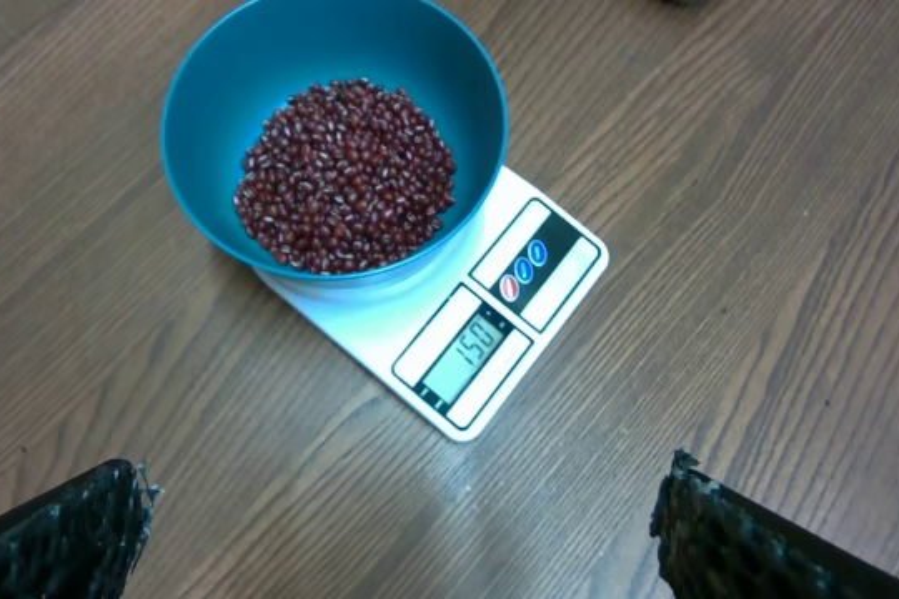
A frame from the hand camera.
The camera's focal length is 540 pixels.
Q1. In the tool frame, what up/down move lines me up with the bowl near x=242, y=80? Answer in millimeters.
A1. Up: 51 millimeters

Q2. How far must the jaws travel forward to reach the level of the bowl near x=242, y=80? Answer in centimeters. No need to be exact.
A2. 25 centimeters

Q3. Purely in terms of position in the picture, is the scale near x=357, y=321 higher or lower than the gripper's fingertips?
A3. Higher

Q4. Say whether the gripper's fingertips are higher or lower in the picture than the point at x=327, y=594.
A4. Higher

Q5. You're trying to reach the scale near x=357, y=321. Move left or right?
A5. Left

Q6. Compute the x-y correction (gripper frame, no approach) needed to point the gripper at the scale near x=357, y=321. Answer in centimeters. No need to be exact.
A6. Left: 3 centimeters, down: 7 centimeters

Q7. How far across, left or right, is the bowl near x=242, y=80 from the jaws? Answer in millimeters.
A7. Left: 92 millimeters

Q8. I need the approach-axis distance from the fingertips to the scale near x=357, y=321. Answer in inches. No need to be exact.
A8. 8 inches

